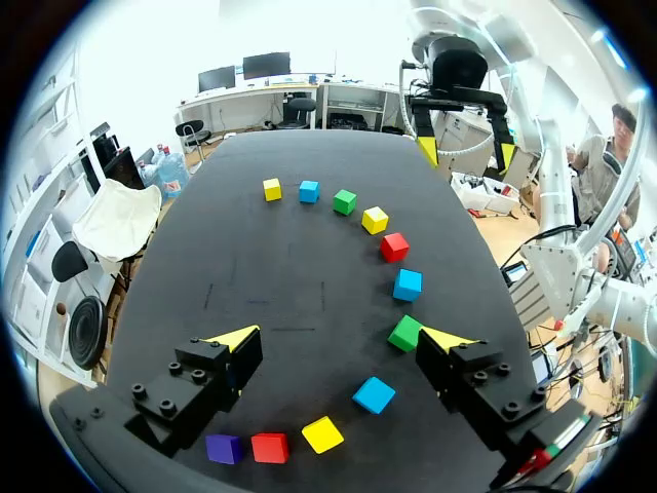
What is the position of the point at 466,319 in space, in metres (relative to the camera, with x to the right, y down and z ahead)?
(0.189, 0.102, 0.269)

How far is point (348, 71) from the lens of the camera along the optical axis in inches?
80.23

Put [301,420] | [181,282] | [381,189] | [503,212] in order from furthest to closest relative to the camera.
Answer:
[503,212] > [381,189] > [181,282] > [301,420]

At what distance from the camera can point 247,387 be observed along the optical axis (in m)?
0.195

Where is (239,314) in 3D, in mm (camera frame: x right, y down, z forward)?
(-129, 83, 253)

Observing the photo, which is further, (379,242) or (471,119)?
(471,119)

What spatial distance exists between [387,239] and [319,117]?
2.617m

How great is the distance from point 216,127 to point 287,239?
3.428m

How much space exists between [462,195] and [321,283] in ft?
5.997

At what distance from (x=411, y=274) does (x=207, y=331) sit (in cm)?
28.2

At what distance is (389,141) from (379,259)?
0.514m

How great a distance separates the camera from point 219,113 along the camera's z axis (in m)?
2.384

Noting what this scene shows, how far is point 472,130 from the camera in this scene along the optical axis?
141.3 cm

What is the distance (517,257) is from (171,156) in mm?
3184

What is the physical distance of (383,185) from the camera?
1.516 ft

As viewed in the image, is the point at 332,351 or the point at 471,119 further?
the point at 471,119

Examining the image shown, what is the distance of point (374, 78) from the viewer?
210.4 centimetres

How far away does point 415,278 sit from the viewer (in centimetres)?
27.6

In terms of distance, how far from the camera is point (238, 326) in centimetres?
24.3

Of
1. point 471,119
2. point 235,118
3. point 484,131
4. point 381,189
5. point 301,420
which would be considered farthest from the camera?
point 235,118

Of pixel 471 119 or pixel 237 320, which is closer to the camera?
pixel 237 320

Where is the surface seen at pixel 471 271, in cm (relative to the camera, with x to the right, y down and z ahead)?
(23.3, 3.6, 32.7)

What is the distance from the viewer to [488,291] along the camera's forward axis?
0.302m
